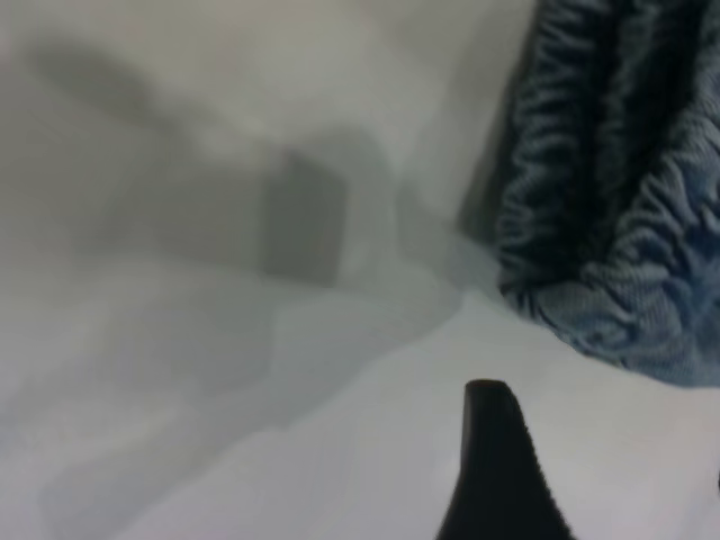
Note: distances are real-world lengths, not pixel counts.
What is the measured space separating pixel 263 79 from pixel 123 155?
2.5cm

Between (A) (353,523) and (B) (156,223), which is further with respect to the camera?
(A) (353,523)

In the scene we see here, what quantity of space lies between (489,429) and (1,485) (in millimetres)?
74

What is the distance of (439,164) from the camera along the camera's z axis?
0.470 feet

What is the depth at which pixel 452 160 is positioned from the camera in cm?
14.5

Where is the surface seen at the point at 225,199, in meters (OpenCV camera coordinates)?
(-0.023, -0.013, 0.112)

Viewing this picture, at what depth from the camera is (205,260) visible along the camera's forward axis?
0.375 feet

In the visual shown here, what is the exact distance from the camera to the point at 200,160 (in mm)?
106

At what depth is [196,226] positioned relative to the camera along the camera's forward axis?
0.11 m

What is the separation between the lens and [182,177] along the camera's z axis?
0.10 meters

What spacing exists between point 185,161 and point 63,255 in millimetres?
22

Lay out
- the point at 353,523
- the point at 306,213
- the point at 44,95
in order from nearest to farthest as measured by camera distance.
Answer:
the point at 44,95, the point at 306,213, the point at 353,523

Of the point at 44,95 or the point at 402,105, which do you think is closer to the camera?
the point at 44,95

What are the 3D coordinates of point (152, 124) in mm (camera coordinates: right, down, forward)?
(-31, -22, 99)

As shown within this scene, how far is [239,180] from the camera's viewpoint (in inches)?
4.43

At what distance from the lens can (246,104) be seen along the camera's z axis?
0.11 meters

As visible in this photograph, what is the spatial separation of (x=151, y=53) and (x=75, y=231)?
0.088 feet

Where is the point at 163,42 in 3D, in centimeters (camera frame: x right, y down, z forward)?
(-2.8, -3.3, 9.6)

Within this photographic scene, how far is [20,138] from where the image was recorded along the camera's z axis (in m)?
0.09

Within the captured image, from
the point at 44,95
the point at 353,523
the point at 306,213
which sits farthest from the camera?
the point at 353,523
